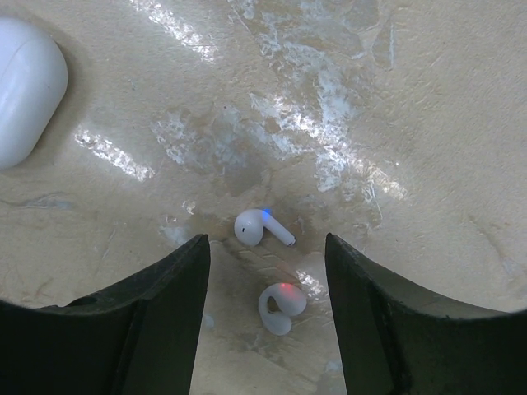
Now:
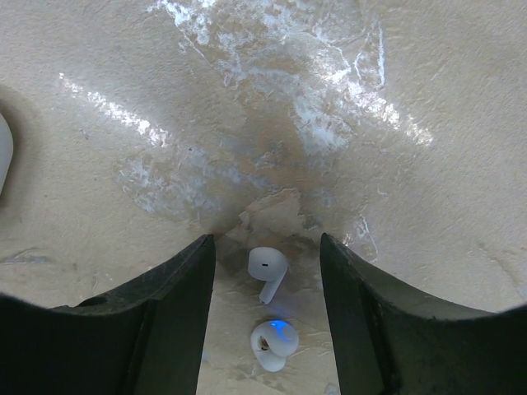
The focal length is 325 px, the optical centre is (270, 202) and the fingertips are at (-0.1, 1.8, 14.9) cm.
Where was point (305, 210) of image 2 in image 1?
[321, 171]
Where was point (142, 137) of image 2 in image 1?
[184, 93]
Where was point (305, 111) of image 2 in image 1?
[327, 83]
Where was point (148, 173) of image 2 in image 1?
[184, 126]
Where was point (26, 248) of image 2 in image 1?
[51, 191]
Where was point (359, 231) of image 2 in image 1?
[367, 196]
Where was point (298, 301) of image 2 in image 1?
[308, 265]
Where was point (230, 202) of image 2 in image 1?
[254, 159]
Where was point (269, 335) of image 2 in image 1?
[279, 295]
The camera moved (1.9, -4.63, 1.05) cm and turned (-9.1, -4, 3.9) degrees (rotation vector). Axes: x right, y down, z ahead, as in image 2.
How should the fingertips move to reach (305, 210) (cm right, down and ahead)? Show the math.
In image 1: (321, 171)
Lens distortion: small
Without the rotation = (321, 171) rotated by (9.1, 4, -3.9) degrees = (342, 112)
Disparity in y = 112 - 210 = -98 px
Pixels from centre = 112 - 202 = -90 px
Depth = (focal length * move down - pixels from centre * move ahead) / disparity = (325 * (-4.63) - (-90) * 1.05) / (-98) = (-1504.75 - (-94.5)) / (-98) = -1410.25 / (-98) = 14.4 cm
Right of the camera = (x - centre x) * depth / focal length = (305 - 270) * 14.4 / 325 = 1.6 cm
Down from the camera = (y - centre y) * depth / focal length = (210 - 202) * 14.4 / 325 = 0.4 cm
From the fingertips = (right, down, depth) - fingertips = (1.6, 0.4, 14.4) - (-0.1, 1.8, 14.9) = (1.7, -1.4, -0.5) cm
If I closed now, would that point be between the fingertips? maybe
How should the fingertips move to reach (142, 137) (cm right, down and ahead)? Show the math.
In image 1: (184, 93)
Lens distortion: small
Without the rotation = (184, 93) rotated by (9.1, 4, -3.9) degrees = (194, 40)
Disparity in y = 40 - 137 = -97 px
Pixels from centre = 40 - 202 = -162 px
Depth = (focal length * move down - pixels from centre * move ahead) / disparity = (325 * (-4.63) - (-162) * 1.05) / (-97) = (-1504.75 - (-170.1)) / (-97) = -1334.65 / (-97) = 13.8 cm
Right of the camera = (x - centre x) * depth / focal length = (142 - 270) * 13.8 / 325 = -5.4 cm
Down from the camera = (y - centre y) * depth / focal length = (137 - 202) * 13.8 / 325 = -2.8 cm
From the fingertips = (right, down, depth) - fingertips = (-5.4, -2.8, 13.8) - (-0.1, 1.8, 14.9) = (-5.3, -4.6, -1.1) cm
If I closed now, would that point be between the fingertips? no
